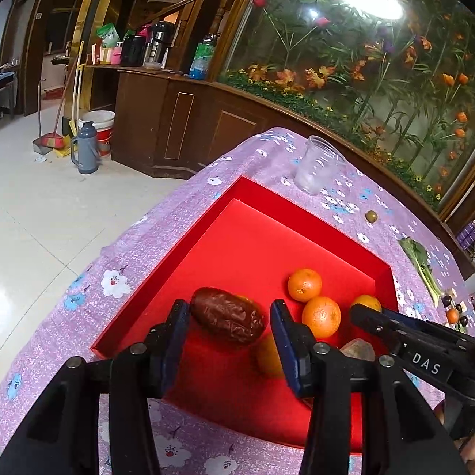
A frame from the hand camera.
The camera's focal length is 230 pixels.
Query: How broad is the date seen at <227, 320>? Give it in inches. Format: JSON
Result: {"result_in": 1.1}
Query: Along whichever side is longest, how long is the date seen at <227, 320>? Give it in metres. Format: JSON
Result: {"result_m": 0.051}
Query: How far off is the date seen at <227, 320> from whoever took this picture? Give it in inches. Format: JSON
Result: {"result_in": 5.2}
